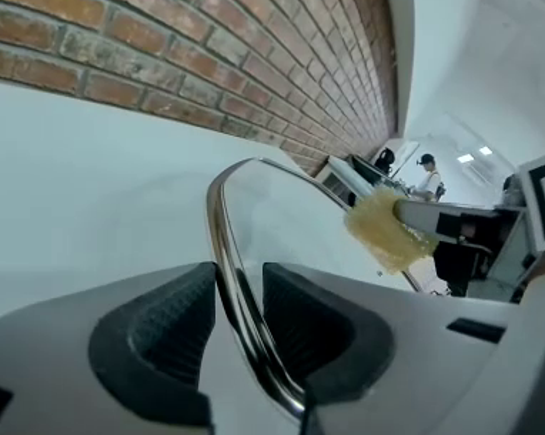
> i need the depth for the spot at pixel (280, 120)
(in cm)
71.7 cm
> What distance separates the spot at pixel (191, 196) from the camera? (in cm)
23.5 cm
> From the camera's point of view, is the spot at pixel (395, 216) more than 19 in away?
nope
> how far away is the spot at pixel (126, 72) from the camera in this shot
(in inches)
10.5 in
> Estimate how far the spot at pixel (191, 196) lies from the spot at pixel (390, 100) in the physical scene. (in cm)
184.7 cm
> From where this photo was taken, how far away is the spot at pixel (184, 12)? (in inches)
9.5 in
